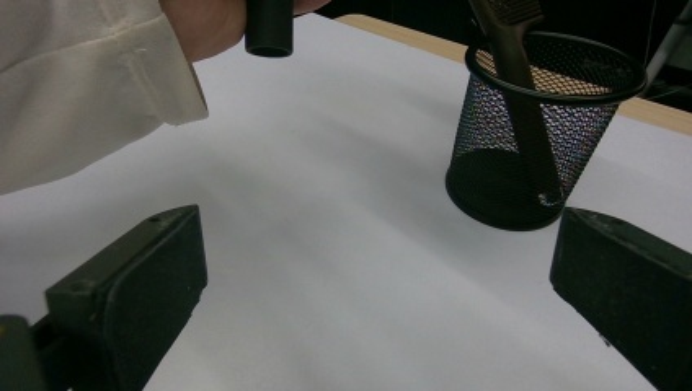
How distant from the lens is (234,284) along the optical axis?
0.208 m

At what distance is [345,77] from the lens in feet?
1.303

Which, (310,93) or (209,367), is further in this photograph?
(310,93)

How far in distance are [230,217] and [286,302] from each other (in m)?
0.081

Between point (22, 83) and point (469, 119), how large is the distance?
0.705ft

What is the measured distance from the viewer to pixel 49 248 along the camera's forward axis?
232 mm

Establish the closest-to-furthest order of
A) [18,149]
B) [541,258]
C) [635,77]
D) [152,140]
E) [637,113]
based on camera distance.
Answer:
[18,149], [635,77], [541,258], [152,140], [637,113]

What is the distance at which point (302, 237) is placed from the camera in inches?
9.18

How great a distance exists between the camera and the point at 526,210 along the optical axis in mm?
222

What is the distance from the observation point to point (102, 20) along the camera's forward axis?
0.141 metres

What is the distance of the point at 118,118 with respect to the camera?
6.41 inches

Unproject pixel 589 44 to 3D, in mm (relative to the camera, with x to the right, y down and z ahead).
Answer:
(144, -88, 207)

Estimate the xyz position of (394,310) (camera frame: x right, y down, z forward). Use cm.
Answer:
(2.7, 6.3, 19.3)

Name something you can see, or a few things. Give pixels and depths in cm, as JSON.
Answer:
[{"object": "comb", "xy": [508, 44], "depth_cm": 19.5}, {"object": "cup", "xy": [563, 123], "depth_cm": 17.4}, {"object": "white-sleeved forearm", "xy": [80, 80], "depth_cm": 14.6}]

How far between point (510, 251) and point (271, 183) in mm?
173

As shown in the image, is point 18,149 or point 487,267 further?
point 487,267

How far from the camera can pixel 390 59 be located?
42.9 centimetres

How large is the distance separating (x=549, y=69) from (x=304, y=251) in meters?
0.194
